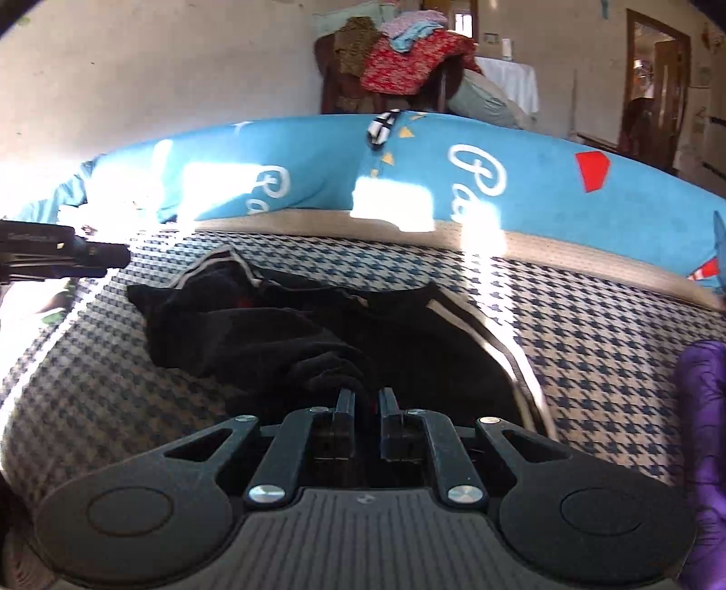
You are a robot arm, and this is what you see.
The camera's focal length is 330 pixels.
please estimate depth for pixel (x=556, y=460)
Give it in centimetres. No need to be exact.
about 6 centimetres
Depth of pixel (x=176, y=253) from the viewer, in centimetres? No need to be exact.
about 47 centimetres
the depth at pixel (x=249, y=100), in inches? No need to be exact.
about 42 inches
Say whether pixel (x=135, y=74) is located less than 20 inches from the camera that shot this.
no
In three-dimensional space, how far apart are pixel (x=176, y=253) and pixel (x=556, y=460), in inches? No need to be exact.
about 22 inches
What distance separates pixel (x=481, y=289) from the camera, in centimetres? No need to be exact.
about 37 centimetres
